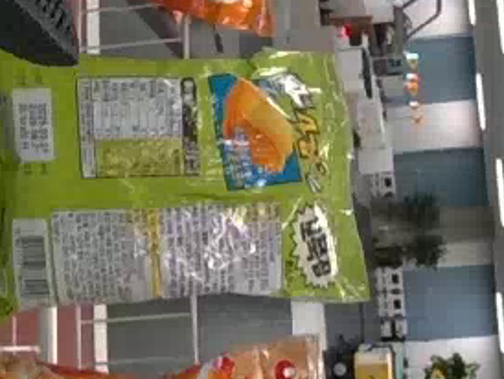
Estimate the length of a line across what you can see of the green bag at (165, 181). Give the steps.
Physical span ≈ 13.4 cm
Edge pixels: (162, 60), (169, 297)
Span in pixels = √((169 - 162)² + (297 - 60)²) = 237 px
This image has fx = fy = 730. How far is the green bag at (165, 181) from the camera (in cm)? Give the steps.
Distance = focal length × physical span / span in pixels = 730 × 13.4 / 237 = 41.3 cm
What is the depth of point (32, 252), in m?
0.390
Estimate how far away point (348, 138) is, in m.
0.484
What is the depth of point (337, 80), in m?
0.485
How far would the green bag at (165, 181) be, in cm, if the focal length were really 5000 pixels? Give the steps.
Distance = focal length × physical span / span in pixels = 5000 × 13.4 / 237 = 282.7 cm
